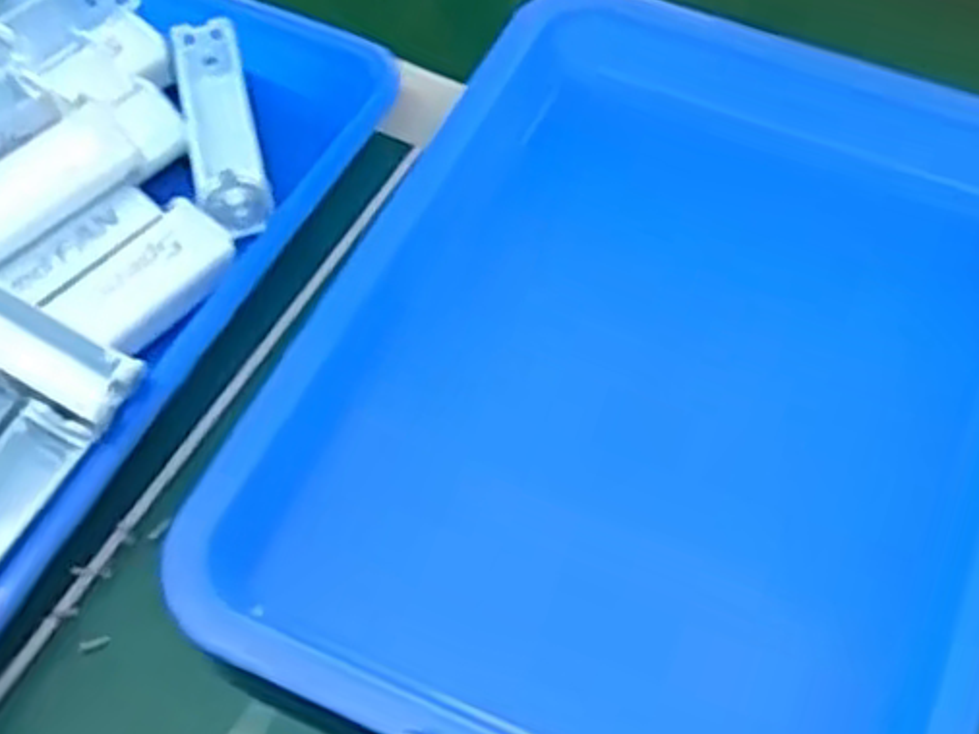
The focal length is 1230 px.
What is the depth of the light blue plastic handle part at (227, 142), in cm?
51.6
